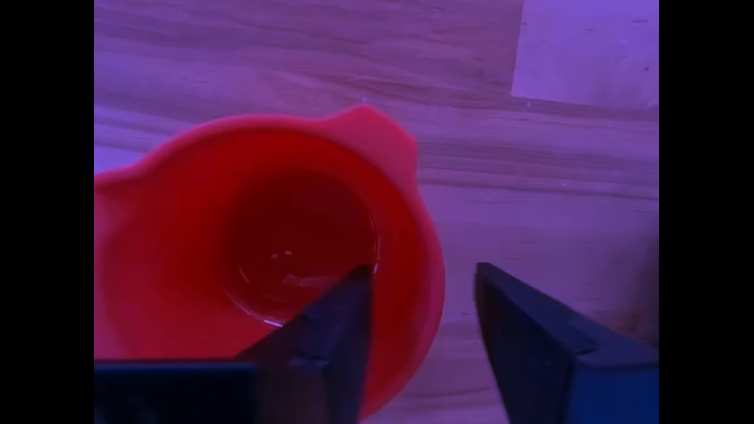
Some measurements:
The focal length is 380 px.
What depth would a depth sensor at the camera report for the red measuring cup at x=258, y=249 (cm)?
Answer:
12.5
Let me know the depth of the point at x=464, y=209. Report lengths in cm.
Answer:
13.5
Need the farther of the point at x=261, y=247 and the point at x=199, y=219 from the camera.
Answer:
point at x=261, y=247
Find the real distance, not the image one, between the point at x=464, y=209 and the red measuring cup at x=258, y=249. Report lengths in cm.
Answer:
7.1
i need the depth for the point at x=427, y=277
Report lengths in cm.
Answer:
8.9
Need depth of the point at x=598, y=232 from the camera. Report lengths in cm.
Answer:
14.0
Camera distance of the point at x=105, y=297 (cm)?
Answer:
8.1
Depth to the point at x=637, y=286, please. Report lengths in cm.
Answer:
14.5
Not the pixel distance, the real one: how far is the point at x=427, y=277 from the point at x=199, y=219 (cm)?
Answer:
6.3
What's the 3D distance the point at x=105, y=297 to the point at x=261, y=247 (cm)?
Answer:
4.8
